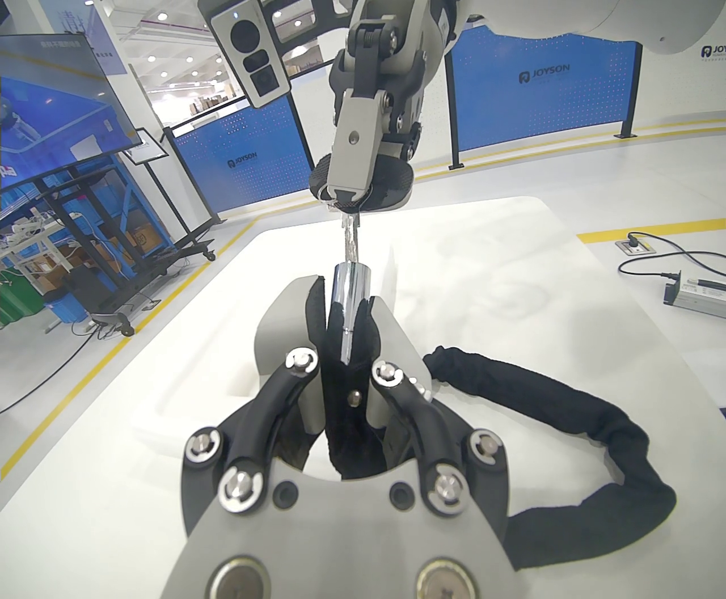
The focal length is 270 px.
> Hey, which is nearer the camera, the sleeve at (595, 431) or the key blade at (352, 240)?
the key blade
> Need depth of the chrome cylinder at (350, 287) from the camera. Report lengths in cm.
around 11.6cm
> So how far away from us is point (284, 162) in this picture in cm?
around 303.0cm
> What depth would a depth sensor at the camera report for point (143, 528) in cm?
around 19.1cm
